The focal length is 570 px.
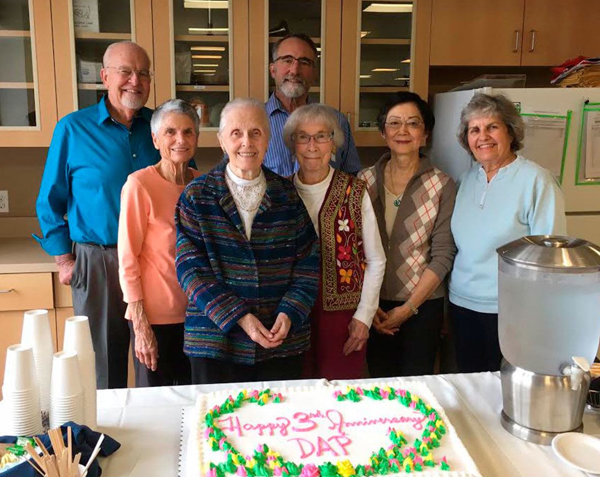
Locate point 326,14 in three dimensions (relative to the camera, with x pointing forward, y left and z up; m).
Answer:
(2.54, -0.12, 1.01)

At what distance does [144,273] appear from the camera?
172cm

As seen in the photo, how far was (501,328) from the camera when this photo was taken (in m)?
1.20

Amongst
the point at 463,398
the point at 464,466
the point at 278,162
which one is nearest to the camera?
the point at 464,466

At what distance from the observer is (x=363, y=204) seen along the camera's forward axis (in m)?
1.77

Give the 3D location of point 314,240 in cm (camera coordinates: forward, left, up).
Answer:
(166, -4, 0)

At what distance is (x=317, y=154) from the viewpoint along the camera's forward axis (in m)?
1.73

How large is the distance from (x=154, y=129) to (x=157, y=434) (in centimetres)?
94

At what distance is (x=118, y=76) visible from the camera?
6.38 ft

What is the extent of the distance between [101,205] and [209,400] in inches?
39.6

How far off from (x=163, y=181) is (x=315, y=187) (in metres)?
0.47

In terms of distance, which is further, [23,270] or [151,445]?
[23,270]

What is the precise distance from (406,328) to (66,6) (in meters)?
1.92

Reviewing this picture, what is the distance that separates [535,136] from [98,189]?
1.65 meters

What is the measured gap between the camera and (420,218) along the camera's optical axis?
6.22ft

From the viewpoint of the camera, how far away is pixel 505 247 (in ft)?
3.85

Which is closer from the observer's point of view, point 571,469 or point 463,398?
point 571,469

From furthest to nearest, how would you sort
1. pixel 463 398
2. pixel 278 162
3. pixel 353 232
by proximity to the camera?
pixel 278 162
pixel 353 232
pixel 463 398

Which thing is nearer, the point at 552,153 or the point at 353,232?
the point at 353,232

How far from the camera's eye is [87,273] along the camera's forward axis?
6.58ft

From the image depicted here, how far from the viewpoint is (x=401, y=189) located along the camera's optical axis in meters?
1.94

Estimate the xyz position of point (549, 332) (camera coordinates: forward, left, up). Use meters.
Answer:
(1.11, -0.49, -0.18)

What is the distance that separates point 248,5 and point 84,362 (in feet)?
6.25
